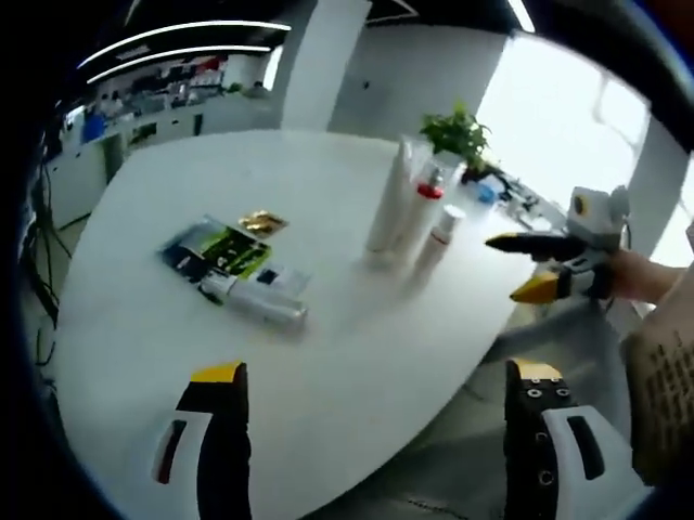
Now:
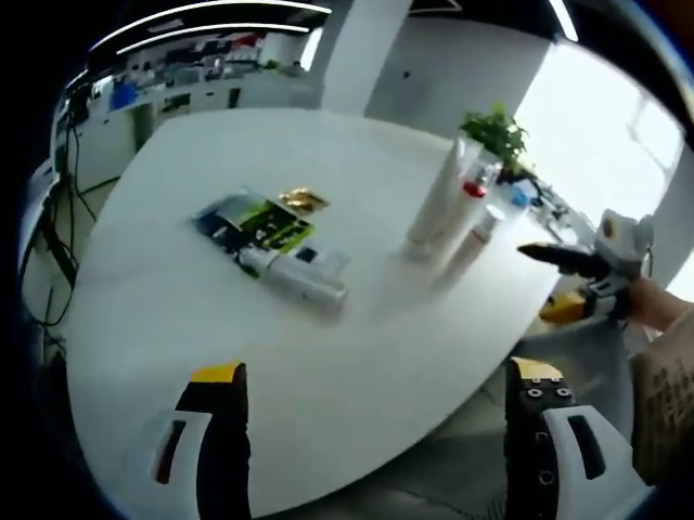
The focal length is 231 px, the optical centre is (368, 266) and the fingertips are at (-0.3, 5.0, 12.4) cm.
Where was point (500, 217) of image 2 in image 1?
[459, 215]
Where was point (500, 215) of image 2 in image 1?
[459, 213]
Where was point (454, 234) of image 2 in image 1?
[415, 238]
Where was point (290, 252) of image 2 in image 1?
[250, 276]
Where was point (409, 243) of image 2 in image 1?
[368, 253]
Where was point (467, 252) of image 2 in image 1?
[430, 256]
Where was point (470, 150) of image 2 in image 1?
[418, 150]
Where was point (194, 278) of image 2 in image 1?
[162, 310]
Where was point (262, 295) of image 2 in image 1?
[226, 321]
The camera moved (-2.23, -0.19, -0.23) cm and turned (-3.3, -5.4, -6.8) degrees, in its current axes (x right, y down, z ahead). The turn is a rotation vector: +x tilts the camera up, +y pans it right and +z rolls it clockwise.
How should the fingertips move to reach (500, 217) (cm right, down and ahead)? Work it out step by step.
In image 1: (459, 215)
Lens distortion: too large to triangulate
Estimated depth ≈ 25.7 cm
Right of the camera ≈ 17.0 cm
Down from the camera ≈ -6.3 cm
From the fingertips = (right, down, depth) - fingertips = (17.0, -6.3, 25.7) - (-0.3, 5.0, 12.4) = (17.3, -11.3, 13.3) cm
Would the fingertips close on that exact spot? no
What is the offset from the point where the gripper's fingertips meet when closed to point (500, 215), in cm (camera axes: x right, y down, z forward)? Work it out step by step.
In image 1: (459, 213)
Lens distortion: too large to triangulate
Estimated depth ≈ 26.2 cm
Right of the camera ≈ 17.3 cm
Down from the camera ≈ -6.8 cm
From the fingertips = (right, down, depth) - fingertips = (17.3, -6.8, 26.2) - (-0.3, 5.0, 12.4) = (17.6, -11.8, 13.8) cm
Would the fingertips close on that exact spot? no
